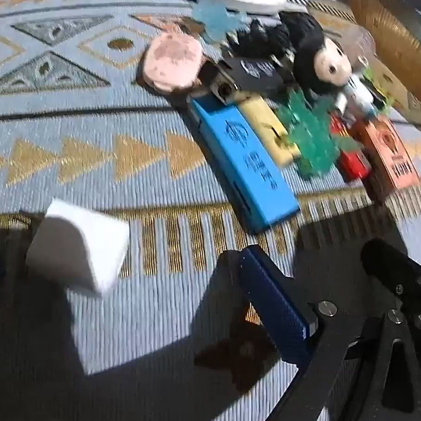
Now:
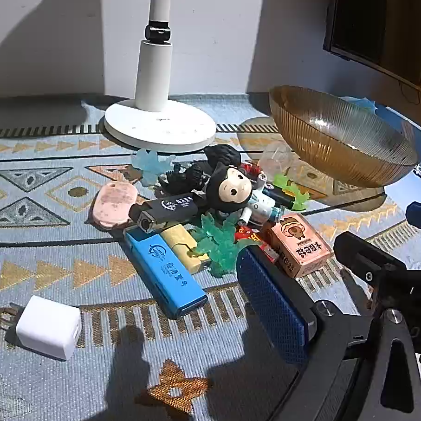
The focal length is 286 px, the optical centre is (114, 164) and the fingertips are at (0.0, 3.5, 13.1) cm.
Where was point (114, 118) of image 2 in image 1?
out of view
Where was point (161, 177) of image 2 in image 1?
[229, 35]
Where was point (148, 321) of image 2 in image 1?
[221, 237]
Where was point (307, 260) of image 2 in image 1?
[400, 182]
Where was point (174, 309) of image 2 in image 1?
[258, 222]
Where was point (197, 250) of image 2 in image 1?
[286, 138]
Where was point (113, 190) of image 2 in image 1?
[171, 42]
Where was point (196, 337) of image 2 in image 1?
[280, 266]
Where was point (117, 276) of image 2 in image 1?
[179, 163]
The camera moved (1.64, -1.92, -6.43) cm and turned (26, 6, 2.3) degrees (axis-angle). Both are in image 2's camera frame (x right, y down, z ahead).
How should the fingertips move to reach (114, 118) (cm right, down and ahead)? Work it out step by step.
Match in image 1: out of view, so can't triangulate
Estimated depth ~ 37.9 cm
Right of the camera = (x - centre x) * depth / focal length = (114 - 114) * 37.9 / 286 = 0.0 cm
Down from the camera = (y - centre y) * depth / focal length = (118 - 164) * 37.9 / 286 = -6.1 cm
From the fingertips = (right, down, depth) - fingertips = (0.0, -6.1, 37.9) - (0.0, 3.5, 13.1) = (0.0, -9.6, 24.8) cm
If I closed now, would that point be between the fingertips? no
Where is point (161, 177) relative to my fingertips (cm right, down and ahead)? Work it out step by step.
Match in image 1: (229, 35)
Lens distortion: too large to triangulate
Estimated depth ~ 28.3 cm
Right of the camera = (x - centre x) * depth / focal length = (161 - 114) * 28.3 / 286 = 4.7 cm
Down from the camera = (y - centre y) * depth / focal length = (177 - 164) * 28.3 / 286 = 1.3 cm
From the fingertips = (right, down, depth) - fingertips = (4.7, 1.3, 28.3) - (0.0, 3.5, 13.1) = (4.7, -2.2, 15.2) cm
If I closed now, would that point be between the fingertips? no
